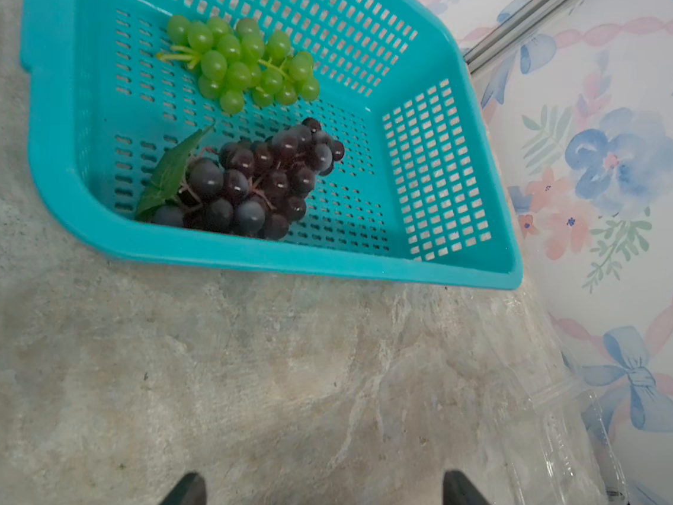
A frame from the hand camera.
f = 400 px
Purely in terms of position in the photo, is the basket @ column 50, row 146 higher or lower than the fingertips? higher
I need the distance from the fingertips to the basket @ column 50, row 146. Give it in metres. 0.131
